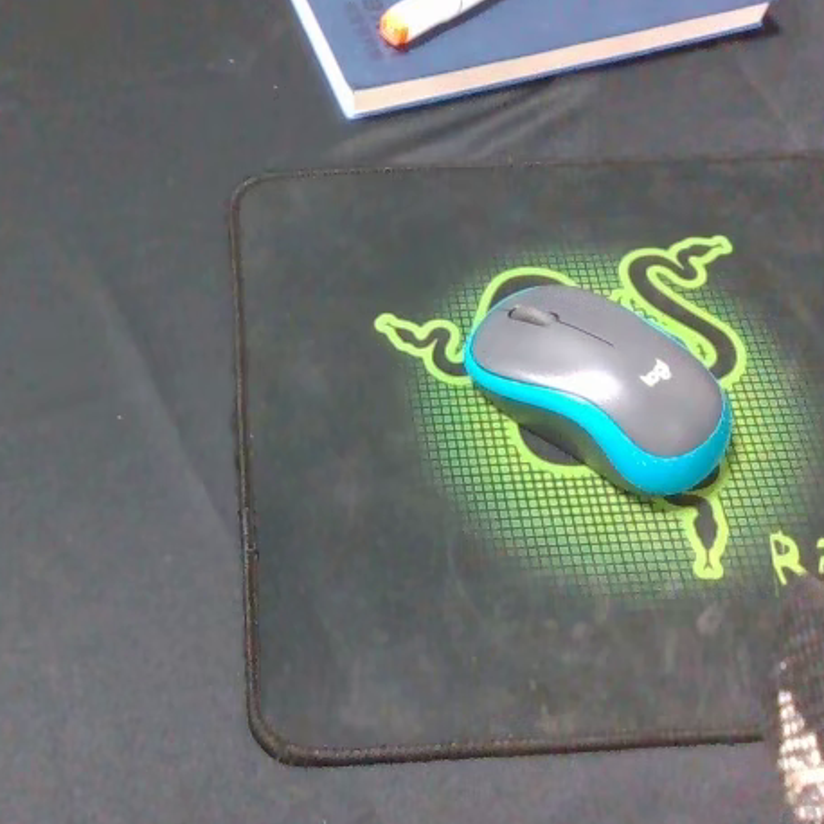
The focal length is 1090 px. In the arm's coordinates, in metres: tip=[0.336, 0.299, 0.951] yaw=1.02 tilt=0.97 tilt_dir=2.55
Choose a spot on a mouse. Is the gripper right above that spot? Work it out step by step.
Mouse: pixel (571, 362)
Where the gripper would land: below the image
Gap right in the image ≈ 0.110 m
Gap up in the image ≈ 0.167 m
Image right, in the arm's axes = (cos(yaw), sin(yaw)) = (cos(1.02), sin(1.02)) = (0.523, 0.852)
Image up, in the arm's axes = (-sin(yaw), cos(yaw)) = (-0.852, 0.523)
Move = gap right · image right + gap up · image up = 0.110 · (0.523, 0.852) + 0.167 · (-0.852, 0.523) = (-0.085, 0.181) m
Goal = tip + move = (0.336, 0.299) + (-0.085, 0.181) = (0.251, 0.480) m
Distance to move = √((-0.085)² + 0.181²) = 0.200 m
Lined up (within 0.02 m)? 0.200 ≥ 0.02, so no
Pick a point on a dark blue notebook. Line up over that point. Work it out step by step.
Dark blue notebook: pixel (574, 18)
Where the gripper would land: below the image
Gap right in the image ≈ 0.148 m
Gap up in the image ≈ 0.372 m
Image right, in the arm's axes = (cos(yaw), sin(yaw)) = (cos(1.02), sin(1.02)) = (0.523, 0.852)
Image up, in the arm's axes = (-sin(yaw), cos(yaw)) = (-0.852, 0.523)
Move = gap right · image right + gap up · image up = 0.148 · (0.523, 0.852) + 0.372 · (-0.852, 0.523) = (-0.240, 0.321) m
Goal = tip + move = (0.336, 0.299) + (-0.240, 0.321) = (0.096, 0.620) m
Distance to move = √((-0.240)² + 0.321²) = 0.401 m
Lined up to begin with (within 0.02 m)? 0.401 ≥ 0.02, so no
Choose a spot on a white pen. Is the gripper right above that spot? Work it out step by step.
White pen: pixel (398, 20)
Where the gripper would land: below the image
Gap right in the image ≈ 0.065 m
Gap up in the image ≈ 0.353 m
Image right, in the arm's axes = (cos(yaw), sin(yaw)) = (cos(1.02), sin(1.02)) = (0.523, 0.852)
Image up, in the arm's axes = (-sin(yaw), cos(yaw)) = (-0.852, 0.523)
Move = gap right · image right + gap up · image up = 0.065 · (0.523, 0.852) + 0.353 · (-0.852, 0.523) = (-0.267, 0.240) m
Goal = tip + move = (0.336, 0.299) + (-0.267, 0.240) = (0.069, 0.539) m
Distance to move = √((-0.267)² + 0.240²) = 0.359 m
Lined up (within 0.02 m)? 0.359 ≥ 0.02, so no
